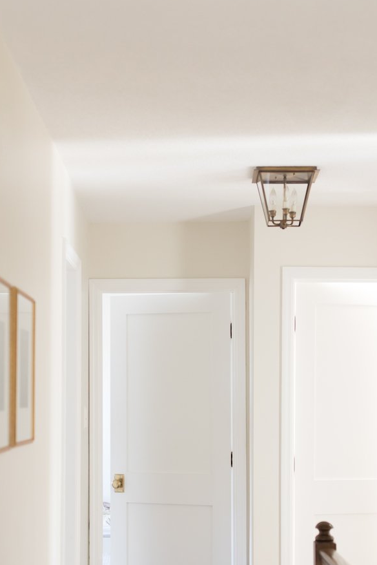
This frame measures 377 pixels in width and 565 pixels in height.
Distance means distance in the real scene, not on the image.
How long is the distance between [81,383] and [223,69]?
2.49 metres

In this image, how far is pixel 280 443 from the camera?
5.01 m

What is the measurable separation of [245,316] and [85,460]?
1.24 m

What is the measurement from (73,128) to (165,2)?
1.20m

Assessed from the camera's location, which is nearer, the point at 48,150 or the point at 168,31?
the point at 168,31

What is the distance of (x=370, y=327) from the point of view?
17.6ft

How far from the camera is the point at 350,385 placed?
5.32 meters

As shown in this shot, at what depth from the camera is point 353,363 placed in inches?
210

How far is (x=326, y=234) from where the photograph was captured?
516 centimetres

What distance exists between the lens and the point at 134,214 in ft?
17.5

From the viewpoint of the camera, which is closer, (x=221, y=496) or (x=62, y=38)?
(x=62, y=38)

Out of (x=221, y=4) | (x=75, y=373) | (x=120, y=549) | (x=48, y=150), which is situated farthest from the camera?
(x=120, y=549)

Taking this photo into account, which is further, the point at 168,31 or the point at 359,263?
the point at 359,263

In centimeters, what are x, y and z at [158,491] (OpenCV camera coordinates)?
(-18, 126, 567)

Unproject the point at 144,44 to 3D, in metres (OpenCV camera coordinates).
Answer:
(-0.13, -0.68, 2.79)

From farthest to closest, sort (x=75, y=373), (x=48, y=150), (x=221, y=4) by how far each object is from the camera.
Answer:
(x=75, y=373) → (x=48, y=150) → (x=221, y=4)

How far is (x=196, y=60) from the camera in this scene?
292 centimetres

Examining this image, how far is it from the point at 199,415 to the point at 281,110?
2.62 metres

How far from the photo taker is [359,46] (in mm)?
2821

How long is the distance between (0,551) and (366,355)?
3082mm

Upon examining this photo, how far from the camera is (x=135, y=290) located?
219 inches

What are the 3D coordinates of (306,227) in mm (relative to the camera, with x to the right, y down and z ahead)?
(633, -292, 5153)

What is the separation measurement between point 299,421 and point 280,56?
2816 mm
